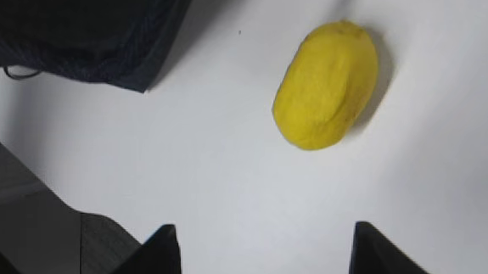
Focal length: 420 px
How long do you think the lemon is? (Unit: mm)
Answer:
68
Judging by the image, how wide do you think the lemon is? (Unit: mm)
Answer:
46
